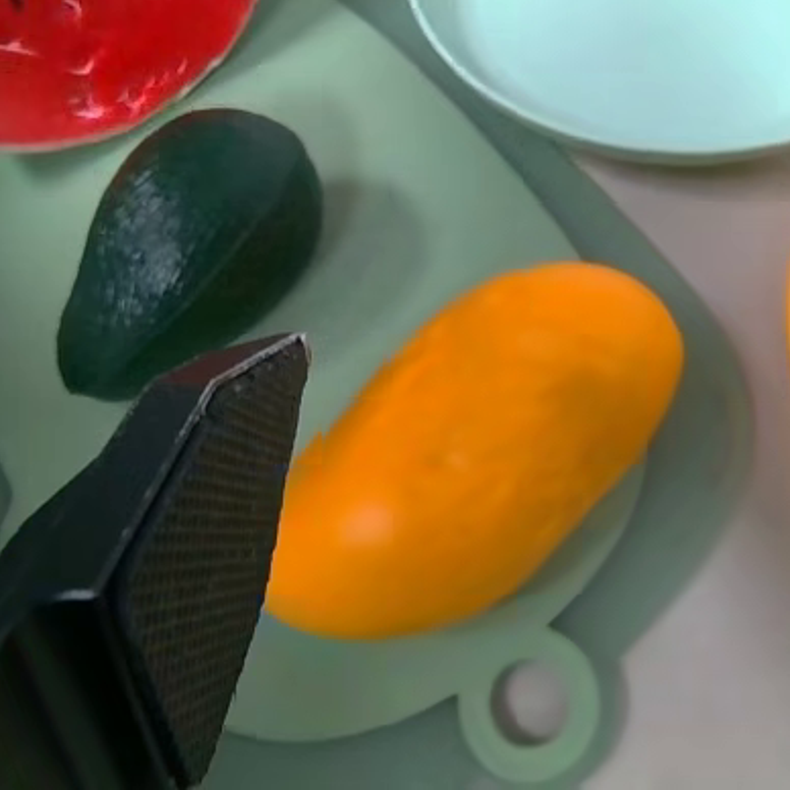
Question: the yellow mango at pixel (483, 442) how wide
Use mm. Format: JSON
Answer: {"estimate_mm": 54}

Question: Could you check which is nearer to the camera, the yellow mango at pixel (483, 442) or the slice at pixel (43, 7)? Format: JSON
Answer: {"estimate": "yellow mango"}

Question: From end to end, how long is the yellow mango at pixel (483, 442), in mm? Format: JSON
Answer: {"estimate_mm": 106}

